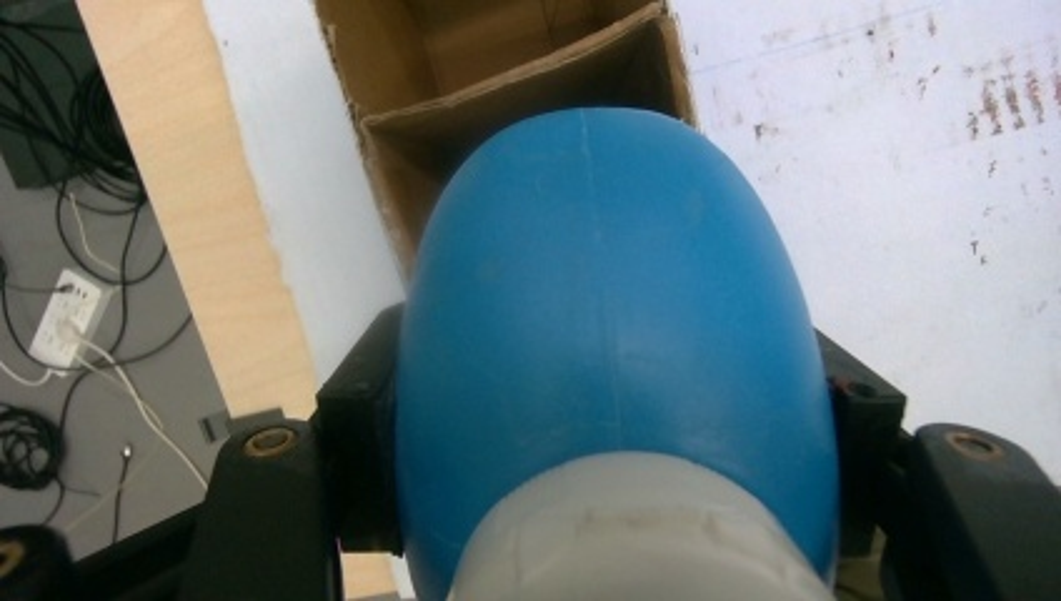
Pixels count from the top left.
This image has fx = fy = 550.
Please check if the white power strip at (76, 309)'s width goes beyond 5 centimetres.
Yes.
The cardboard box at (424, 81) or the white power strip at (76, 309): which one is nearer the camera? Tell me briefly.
the cardboard box
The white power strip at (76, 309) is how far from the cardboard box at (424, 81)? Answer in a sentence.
It's about 120.9 centimetres.
